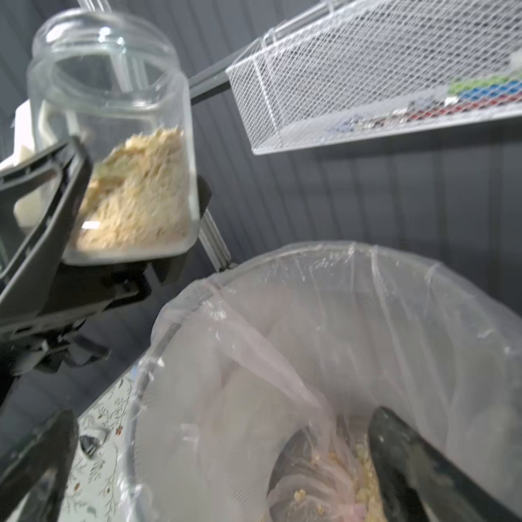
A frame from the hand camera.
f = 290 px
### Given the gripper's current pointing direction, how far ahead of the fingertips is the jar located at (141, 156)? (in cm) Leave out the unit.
7.3

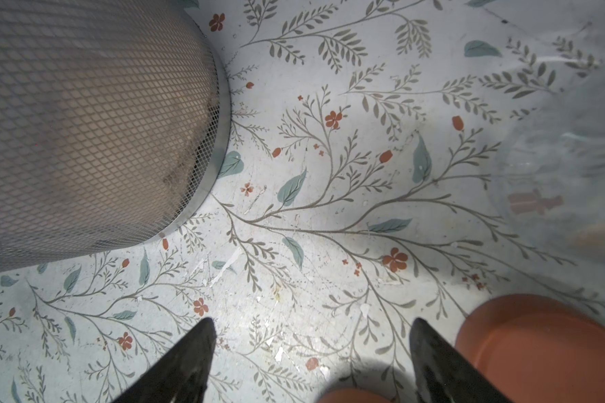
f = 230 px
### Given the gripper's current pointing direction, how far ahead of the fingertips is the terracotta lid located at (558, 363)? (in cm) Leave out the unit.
1.0

